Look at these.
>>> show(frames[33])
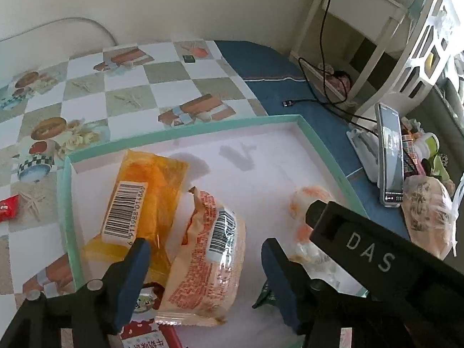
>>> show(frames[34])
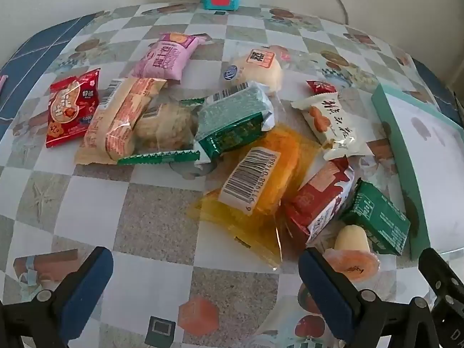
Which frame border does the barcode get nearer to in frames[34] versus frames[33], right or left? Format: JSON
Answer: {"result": "right"}
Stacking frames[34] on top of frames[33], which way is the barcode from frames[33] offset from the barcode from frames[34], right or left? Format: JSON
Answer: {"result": "left"}
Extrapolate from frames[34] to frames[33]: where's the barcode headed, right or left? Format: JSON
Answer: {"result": "left"}
